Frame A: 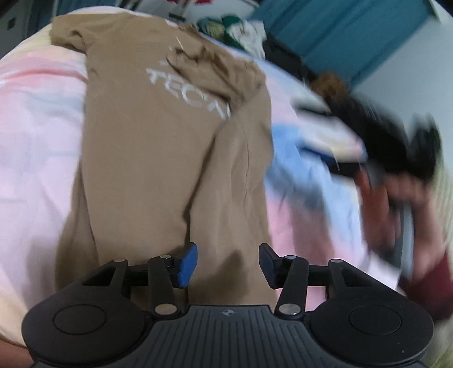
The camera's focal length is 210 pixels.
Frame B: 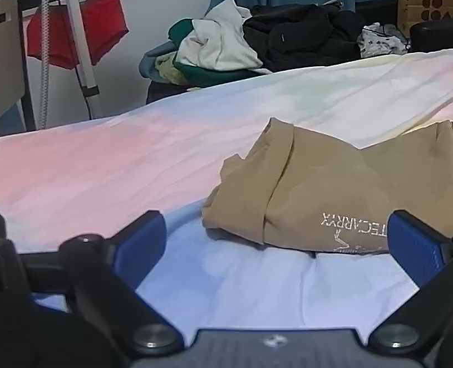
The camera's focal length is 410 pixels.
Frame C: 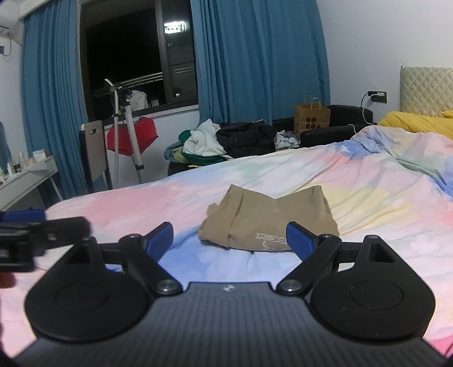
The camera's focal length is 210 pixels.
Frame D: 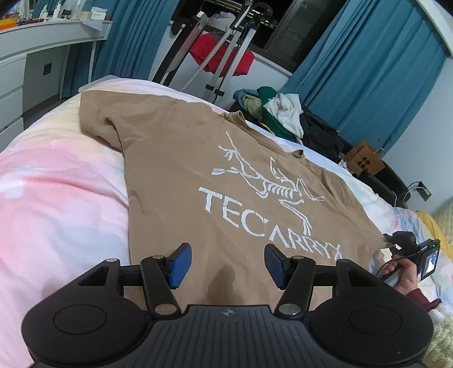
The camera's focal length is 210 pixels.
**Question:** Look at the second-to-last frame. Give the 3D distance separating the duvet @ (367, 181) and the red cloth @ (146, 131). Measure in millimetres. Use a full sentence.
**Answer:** distance from the duvet @ (367, 181) to the red cloth @ (146, 131) is roughly 1397 millimetres

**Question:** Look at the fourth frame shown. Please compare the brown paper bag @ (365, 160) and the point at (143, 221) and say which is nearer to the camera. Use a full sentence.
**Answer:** Weighing the brown paper bag @ (365, 160) against the point at (143, 221) for camera distance, the nearer is the point at (143, 221).

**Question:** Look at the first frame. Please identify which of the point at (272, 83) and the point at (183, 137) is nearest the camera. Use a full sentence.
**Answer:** Of the two, the point at (272, 83) and the point at (183, 137), the one nearest the camera is the point at (183, 137).

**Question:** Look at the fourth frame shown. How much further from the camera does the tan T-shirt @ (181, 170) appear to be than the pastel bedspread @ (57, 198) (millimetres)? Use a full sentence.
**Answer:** Measured from the camera, the tan T-shirt @ (181, 170) sits behind the pastel bedspread @ (57, 198) by 133 millimetres.

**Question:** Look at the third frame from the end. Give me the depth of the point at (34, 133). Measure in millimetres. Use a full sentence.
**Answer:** Looking through the camera, the point at (34, 133) is about 742 millimetres away.

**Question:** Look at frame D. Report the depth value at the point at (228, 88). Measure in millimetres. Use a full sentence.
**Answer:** The distance from the camera to the point at (228, 88) comes out to 1551 millimetres.

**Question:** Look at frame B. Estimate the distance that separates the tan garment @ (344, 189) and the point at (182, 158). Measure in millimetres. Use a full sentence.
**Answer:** The tan garment @ (344, 189) and the point at (182, 158) are 290 millimetres apart.

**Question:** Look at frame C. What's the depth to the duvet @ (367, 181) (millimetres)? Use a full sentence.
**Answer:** Measured from the camera, the duvet @ (367, 181) is 565 millimetres away.

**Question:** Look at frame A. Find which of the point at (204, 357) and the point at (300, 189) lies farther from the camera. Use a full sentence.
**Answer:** Measured from the camera, the farther of the point at (204, 357) and the point at (300, 189) is the point at (300, 189).

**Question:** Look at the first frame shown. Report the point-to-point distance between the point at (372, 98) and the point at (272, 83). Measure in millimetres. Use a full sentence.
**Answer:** Between the point at (372, 98) and the point at (272, 83), the distance is 1785 millimetres.

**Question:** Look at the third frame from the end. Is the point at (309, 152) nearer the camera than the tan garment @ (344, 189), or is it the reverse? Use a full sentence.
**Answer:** For the point at (309, 152) versus the tan garment @ (344, 189), closer to the camera is the tan garment @ (344, 189).

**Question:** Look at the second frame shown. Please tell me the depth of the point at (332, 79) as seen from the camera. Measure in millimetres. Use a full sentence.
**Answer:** The point at (332, 79) is at a depth of 743 millimetres.

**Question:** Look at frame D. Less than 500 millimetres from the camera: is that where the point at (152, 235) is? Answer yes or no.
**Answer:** Yes.

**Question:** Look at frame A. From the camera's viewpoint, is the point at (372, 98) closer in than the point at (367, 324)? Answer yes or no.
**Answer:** No.

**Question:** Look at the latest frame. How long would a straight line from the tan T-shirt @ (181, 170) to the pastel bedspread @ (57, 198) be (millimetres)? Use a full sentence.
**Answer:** The tan T-shirt @ (181, 170) and the pastel bedspread @ (57, 198) sit about 189 millimetres from each other.

